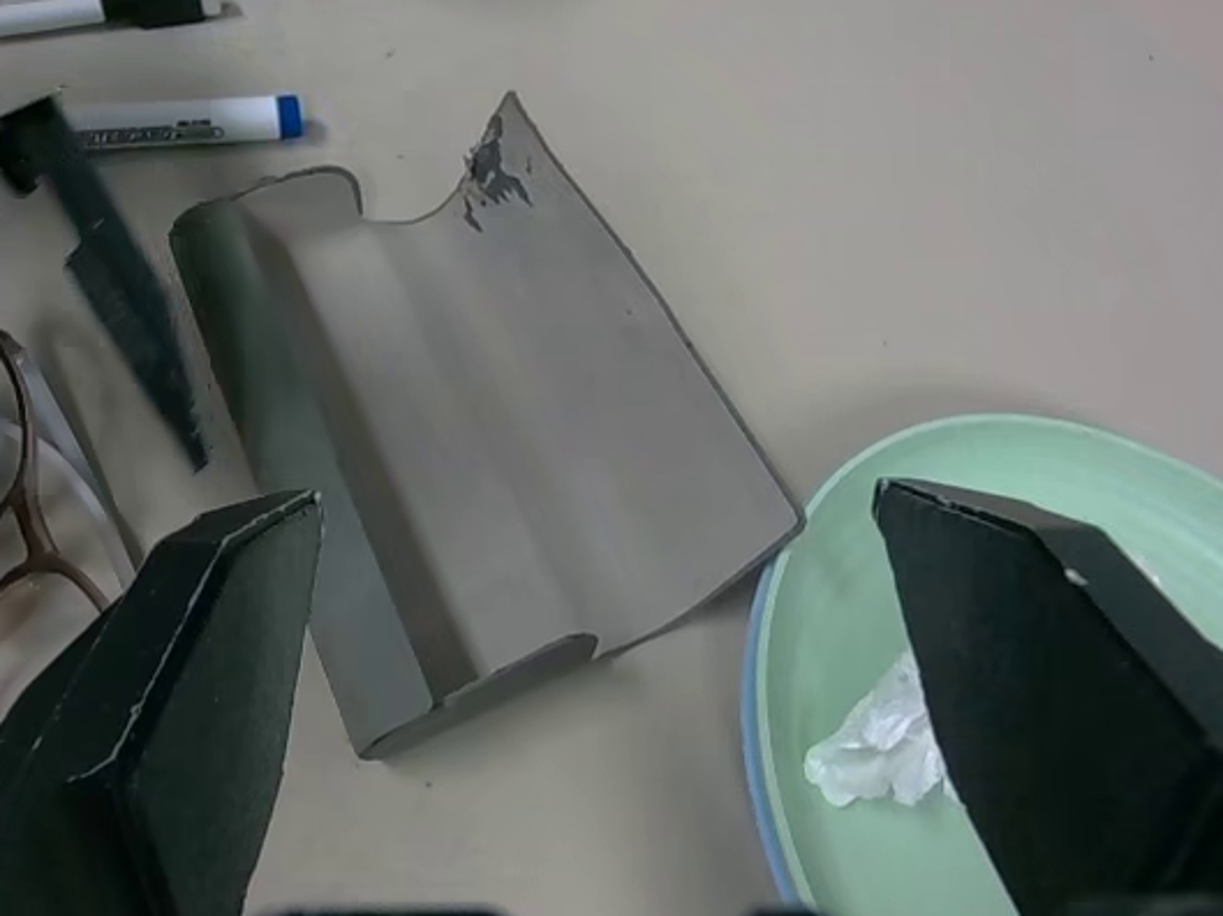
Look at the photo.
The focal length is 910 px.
### narrower than 20 centimetres, the case?
Yes.

### Not the pixel distance, the real one: how far is the green plate from the case (cm)?
About 11.3 centimetres.

### Which one is less deep in the scene, the crumpled white wrapper or the case?
The crumpled white wrapper.

